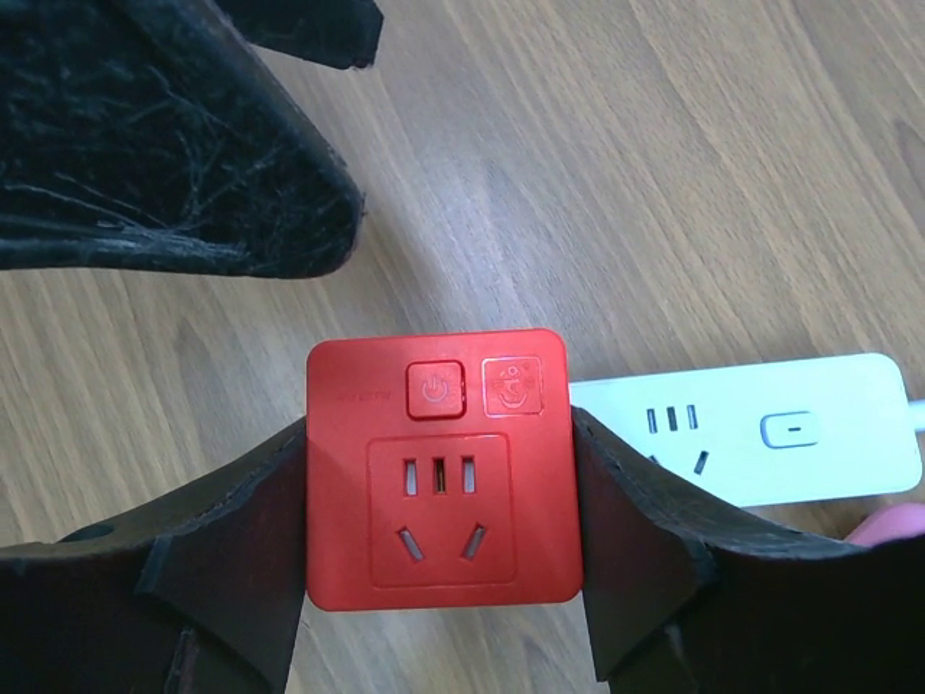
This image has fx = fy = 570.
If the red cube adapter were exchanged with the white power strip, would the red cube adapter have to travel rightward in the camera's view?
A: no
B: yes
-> B
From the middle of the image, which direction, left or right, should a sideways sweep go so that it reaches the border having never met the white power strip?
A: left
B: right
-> A
